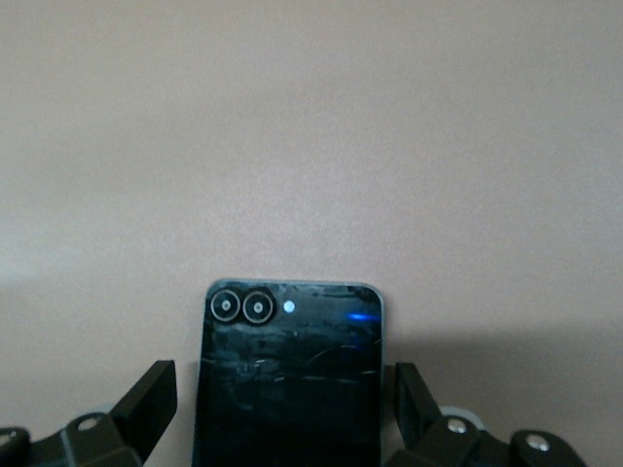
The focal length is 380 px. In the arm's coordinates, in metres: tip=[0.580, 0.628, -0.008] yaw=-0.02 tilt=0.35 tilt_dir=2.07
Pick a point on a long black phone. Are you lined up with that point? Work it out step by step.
Long black phone: pixel (288, 394)
Going straight down, the gripper lands at: (289, 372)
Error right in the image: about 0.004 m
Error up in the image: about -0.005 m
Image right, in the arm's axes = (cos(yaw), sin(yaw)) = (cos(-0.02), sin(-0.02)) = (1.000, -0.020)
Image up, in the arm's axes = (-sin(yaw), cos(yaw)) = (0.020, 1.000)
Move = error right * image right + error up * image up = 0.004 * (1.000, -0.020) + (-0.005) * (0.020, 1.000) = (0.004, -0.005) m
New position = tip + move = (0.580, 0.628) + (0.004, -0.005) = (0.584, 0.623) m
Distance to move = sqrt(0.004^2 + (-0.005)^2) = 0.006 m
Lined up (within 0.02 m)? 0.006 < 0.02, so yes
